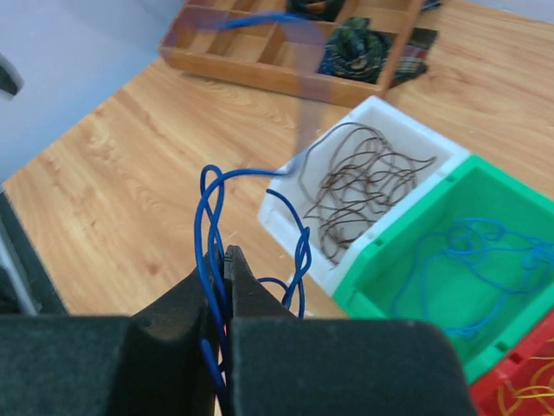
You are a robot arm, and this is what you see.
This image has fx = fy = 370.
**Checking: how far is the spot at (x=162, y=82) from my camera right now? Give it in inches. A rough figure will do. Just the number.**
25

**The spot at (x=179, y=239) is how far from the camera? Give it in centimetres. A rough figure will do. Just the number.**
47

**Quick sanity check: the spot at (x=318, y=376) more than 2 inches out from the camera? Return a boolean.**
false

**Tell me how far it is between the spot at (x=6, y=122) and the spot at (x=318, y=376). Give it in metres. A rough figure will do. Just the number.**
0.74

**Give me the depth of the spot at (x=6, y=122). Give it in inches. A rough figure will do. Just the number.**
23

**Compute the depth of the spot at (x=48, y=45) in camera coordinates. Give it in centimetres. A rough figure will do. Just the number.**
57

